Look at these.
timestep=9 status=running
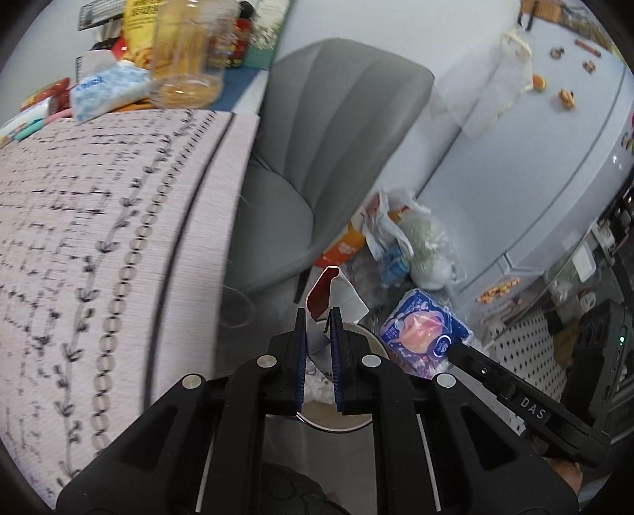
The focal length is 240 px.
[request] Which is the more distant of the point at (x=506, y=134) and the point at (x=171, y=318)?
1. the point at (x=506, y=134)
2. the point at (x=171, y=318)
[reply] 1
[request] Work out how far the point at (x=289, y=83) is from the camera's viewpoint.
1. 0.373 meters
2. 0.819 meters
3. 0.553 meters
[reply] 3
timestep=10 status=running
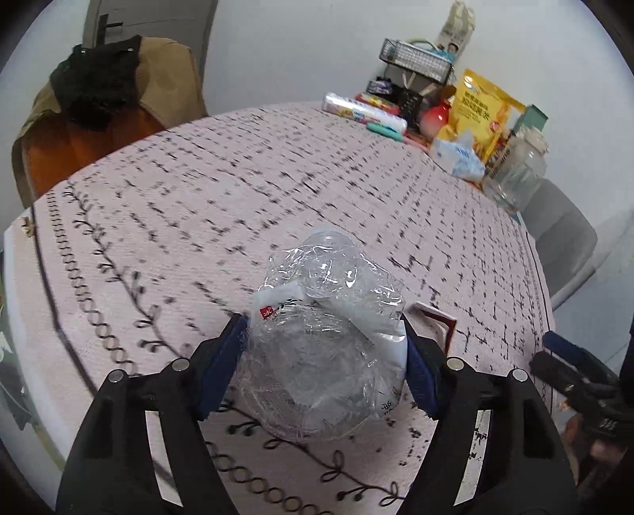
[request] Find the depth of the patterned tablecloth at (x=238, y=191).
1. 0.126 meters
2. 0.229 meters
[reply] 2
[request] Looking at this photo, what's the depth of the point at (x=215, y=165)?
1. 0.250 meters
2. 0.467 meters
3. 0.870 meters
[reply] 1
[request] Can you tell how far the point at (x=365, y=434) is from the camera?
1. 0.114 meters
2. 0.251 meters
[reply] 1
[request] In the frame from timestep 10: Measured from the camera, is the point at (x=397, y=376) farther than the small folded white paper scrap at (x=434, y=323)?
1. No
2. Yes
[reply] 1
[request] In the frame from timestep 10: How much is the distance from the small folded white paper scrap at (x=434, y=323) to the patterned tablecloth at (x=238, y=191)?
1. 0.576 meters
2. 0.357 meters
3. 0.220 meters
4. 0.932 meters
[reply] 3
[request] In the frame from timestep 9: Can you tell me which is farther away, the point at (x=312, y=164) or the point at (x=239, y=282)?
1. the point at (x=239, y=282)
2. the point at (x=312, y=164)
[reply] 2
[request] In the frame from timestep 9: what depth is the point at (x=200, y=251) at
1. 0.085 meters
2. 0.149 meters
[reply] 2
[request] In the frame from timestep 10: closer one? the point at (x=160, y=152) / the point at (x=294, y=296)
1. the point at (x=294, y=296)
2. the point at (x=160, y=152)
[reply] 1
